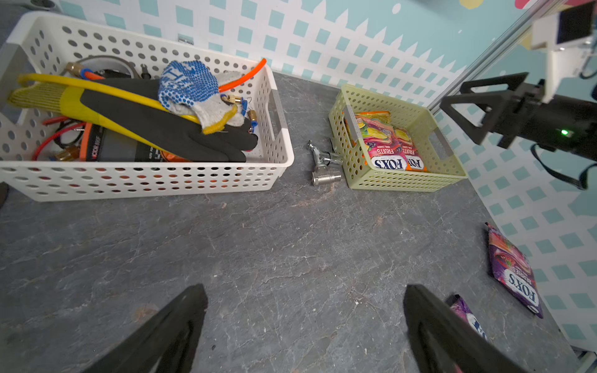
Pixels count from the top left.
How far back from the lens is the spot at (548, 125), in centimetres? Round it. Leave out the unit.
26
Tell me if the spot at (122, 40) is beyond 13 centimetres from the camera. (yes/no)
yes
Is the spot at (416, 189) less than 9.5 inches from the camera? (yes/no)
no
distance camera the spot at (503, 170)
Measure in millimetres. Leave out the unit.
638
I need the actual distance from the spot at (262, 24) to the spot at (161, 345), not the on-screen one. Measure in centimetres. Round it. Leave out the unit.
55
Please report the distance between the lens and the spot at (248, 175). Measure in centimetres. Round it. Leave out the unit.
29
